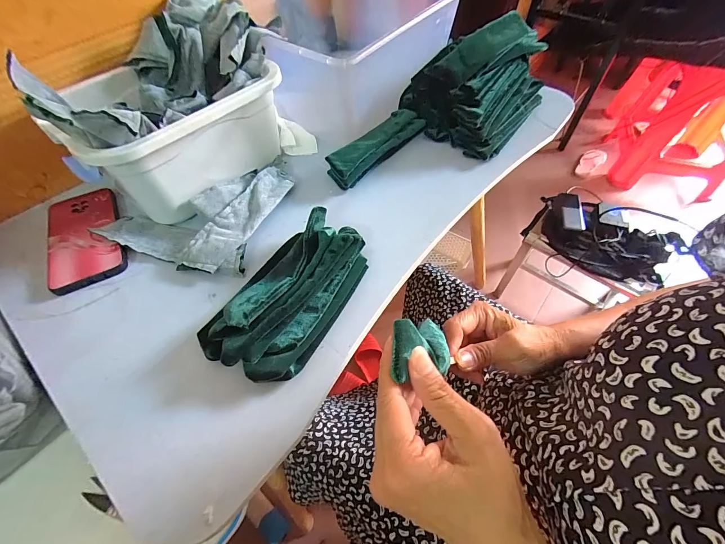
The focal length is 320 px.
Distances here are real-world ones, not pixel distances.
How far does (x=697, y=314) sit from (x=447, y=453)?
0.565 feet

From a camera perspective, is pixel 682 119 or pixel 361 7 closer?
pixel 361 7

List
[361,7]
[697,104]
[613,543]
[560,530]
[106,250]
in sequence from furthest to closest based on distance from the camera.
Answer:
[697,104] → [361,7] → [106,250] → [560,530] → [613,543]

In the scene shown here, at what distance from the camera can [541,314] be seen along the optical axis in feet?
3.43

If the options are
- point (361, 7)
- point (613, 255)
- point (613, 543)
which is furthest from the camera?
point (613, 255)

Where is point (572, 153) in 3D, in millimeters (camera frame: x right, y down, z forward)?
(929, -525, 1423)

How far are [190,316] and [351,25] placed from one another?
0.64 m

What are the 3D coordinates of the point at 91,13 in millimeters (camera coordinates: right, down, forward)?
(-329, -313, 389)

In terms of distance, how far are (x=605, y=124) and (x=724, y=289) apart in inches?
70.65

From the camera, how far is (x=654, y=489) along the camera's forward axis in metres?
0.16

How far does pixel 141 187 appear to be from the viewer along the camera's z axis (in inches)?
14.23

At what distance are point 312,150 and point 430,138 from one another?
0.19m

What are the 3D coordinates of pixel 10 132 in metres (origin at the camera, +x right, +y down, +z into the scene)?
(-0.432, -0.172, 0.394)

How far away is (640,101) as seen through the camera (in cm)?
133.6

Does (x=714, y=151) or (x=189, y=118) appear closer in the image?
(x=189, y=118)

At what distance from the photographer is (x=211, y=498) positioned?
0.25 m

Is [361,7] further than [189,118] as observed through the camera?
Yes

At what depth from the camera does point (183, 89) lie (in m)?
0.43

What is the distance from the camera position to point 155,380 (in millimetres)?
298

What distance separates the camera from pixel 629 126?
1401mm

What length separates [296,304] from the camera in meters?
0.31

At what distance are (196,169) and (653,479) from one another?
51.6 cm

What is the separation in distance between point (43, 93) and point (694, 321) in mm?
623
